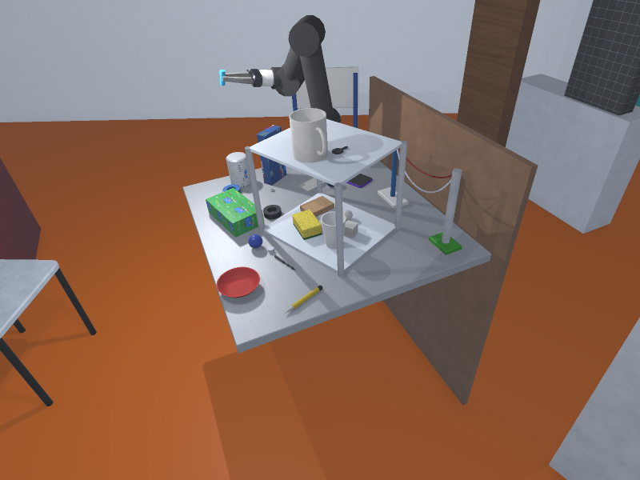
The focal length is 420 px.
Query: How far is the point at 587,148 from me, looking through this camera? In m, please. Number only.
Result: 2.32
Query: Checking: how far is the cup at 330,230 from my camera right now? In m, please. Number only.
Result: 1.18
Query: Tell me whether the point at 357,407 is closer to the camera than the block at 350,229.
Result: no
Query: What's the depth to the sponge at 307,224? In m, please. Number only.
Result: 1.27
Query: what is distance of the point at 467,192 to the camera
In m, please. Number only.
Result: 1.29
Query: At what distance from the camera does the box at 318,206 appear? In m, please. Number only.
Result: 1.38
